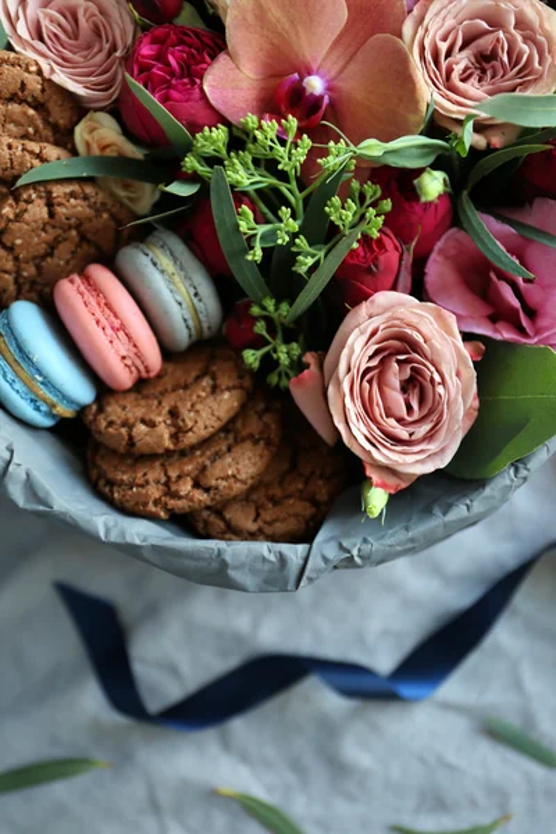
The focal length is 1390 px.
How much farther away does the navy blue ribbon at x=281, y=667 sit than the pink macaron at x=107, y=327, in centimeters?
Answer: 10.2 centimetres
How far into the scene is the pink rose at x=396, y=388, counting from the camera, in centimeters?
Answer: 47.2 centimetres
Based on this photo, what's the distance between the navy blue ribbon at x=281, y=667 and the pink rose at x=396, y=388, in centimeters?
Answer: 17.4 centimetres
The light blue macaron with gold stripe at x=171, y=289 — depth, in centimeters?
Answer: 49.3 centimetres
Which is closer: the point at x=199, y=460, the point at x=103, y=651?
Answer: The point at x=199, y=460
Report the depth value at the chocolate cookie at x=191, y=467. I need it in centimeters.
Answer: 50.4 centimetres
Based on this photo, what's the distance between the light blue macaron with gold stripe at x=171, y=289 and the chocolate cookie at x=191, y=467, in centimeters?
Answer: 6.5 centimetres
